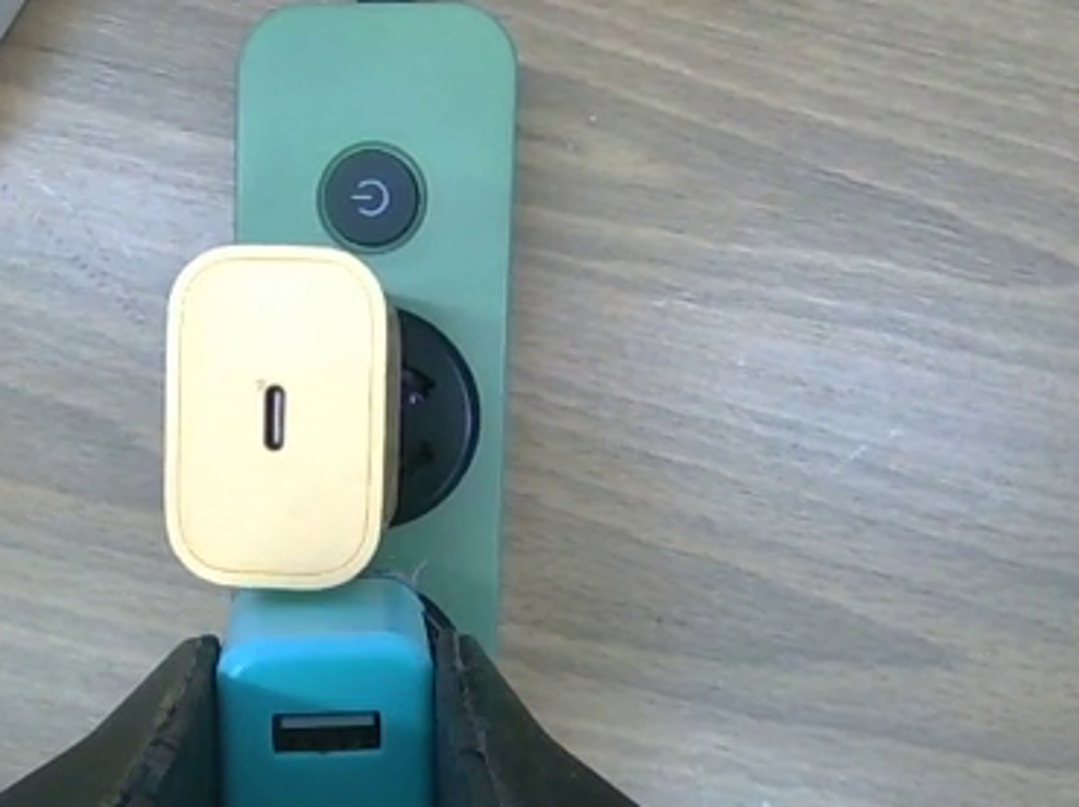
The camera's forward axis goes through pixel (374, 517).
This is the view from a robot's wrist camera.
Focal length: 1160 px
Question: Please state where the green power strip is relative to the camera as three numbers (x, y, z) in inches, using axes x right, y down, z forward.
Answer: (0.0, -2.5, 7.3)

